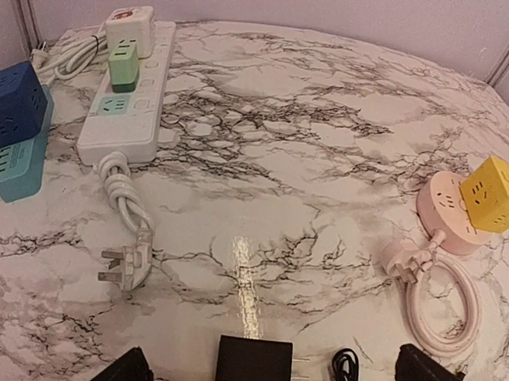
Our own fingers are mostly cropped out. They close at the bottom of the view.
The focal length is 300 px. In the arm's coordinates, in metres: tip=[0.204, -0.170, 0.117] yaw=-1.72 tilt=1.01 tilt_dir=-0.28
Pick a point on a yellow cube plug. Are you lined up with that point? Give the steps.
Yellow cube plug: pixel (495, 193)
Going straight down, the gripper lands at: (245, 374)
Gap right in the image ≈ 0.242 m
Gap up in the image ≈ 0.141 m
Image right, in the arm's axes = (cos(yaw), sin(yaw)) = (cos(-1.72), sin(-1.72)) = (-0.149, -0.989)
Image up, in the arm's axes = (-sin(yaw), cos(yaw)) = (0.989, -0.149)
Move = gap right × image right + gap up × image up = 0.242 × (-0.149, -0.989) + 0.141 × (0.989, -0.149) = (0.103, -0.260) m
New position = tip + move = (0.204, -0.170) + (0.103, -0.260) = (0.307, -0.430) m
Distance to move = √(0.103² + (-0.260)²) = 0.280 m
Lined up (within 0.02 m)? 0.280 ≥ 0.02, so no
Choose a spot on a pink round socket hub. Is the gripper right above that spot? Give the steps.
Pink round socket hub: pixel (441, 208)
Going straight down, the gripper lands at: (245, 374)
Gap right in the image ≈ 0.199 m
Gap up in the image ≈ 0.147 m
Image right, in the arm's axes = (cos(yaw), sin(yaw)) = (cos(-1.72), sin(-1.72)) = (-0.149, -0.989)
Image up, in the arm's axes = (-sin(yaw), cos(yaw)) = (0.989, -0.149)
Move = gap right × image right + gap up × image up = 0.199 × (-0.149, -0.989) + 0.147 × (0.989, -0.149) = (0.116, -0.219) m
New position = tip + move = (0.204, -0.170) + (0.116, -0.219) = (0.320, -0.389) m
Distance to move = √(0.116² + (-0.219)²) = 0.248 m
Lined up (within 0.02 m)? 0.248 ≥ 0.02, so no
